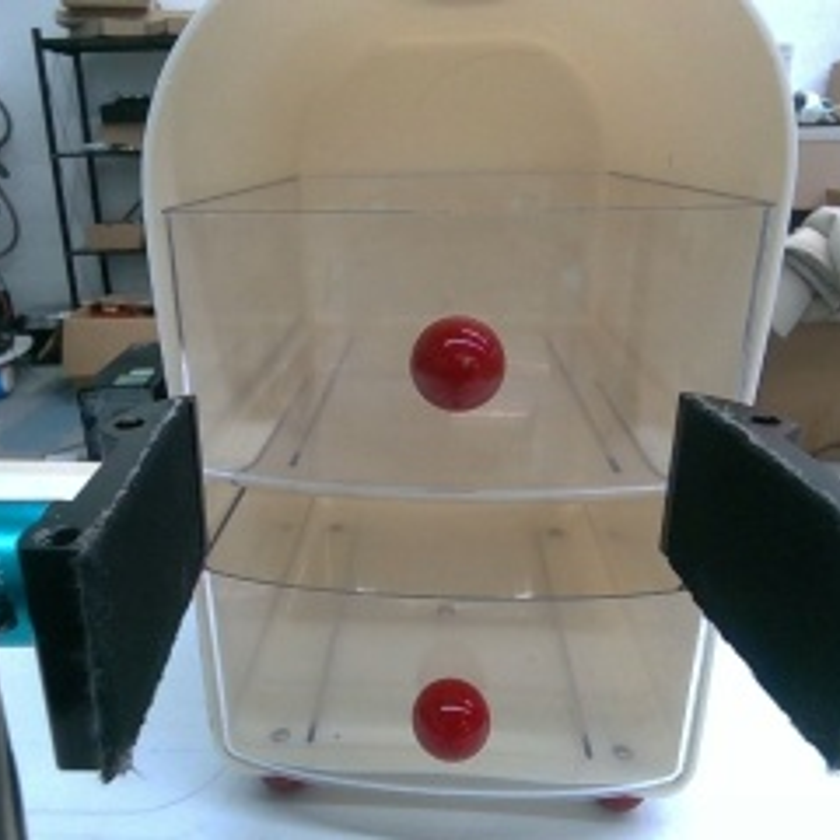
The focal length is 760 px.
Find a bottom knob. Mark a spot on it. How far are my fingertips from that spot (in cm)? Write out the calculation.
Where the fingertips would meet: at (415, 478), depth ≈ 11.2 cm
Bottom knob: at (449, 719), depth ≈ 16.2 cm
Forward = object depth − fingertip depth = 16.2 − 11.2 = 5.0 cm
Right of the fingertips ≈ 1.1 cm
Down from the fingertips ≈ 5.5 cm
Straight-line distance = √(forward² + right² + down²) = √(5.0² + 1.1² + 5.5²) = 7.5 cm
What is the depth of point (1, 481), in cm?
44.8
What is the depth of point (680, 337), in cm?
15.8
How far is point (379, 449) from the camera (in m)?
0.165
